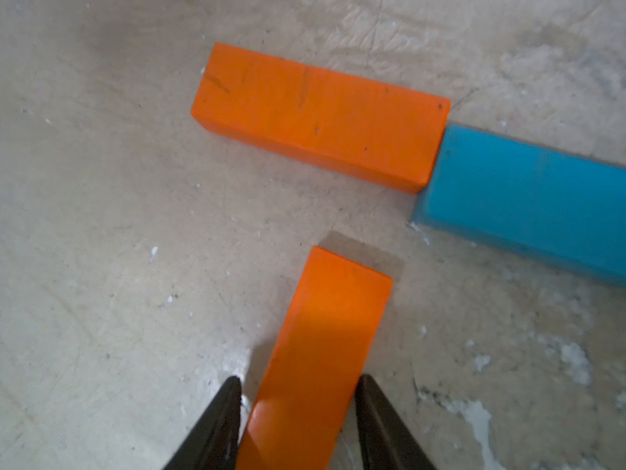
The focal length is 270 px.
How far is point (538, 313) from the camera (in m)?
0.093
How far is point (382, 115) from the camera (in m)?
0.092
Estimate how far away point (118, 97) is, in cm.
12.4
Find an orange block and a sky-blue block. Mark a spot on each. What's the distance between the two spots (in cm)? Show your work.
Orange block: at (360, 126), depth ≈ 9.2 cm
Sky-blue block: at (591, 216), depth ≈ 8.0 cm
Gap across the image ≈ 7.2 cm
Depth gap = 9.2 - 8.0 = 1.2 cm
Straight-line distance = √(gap across the image² + depth gap²) = √(7.2² + 1.2²) = 7.3 cm
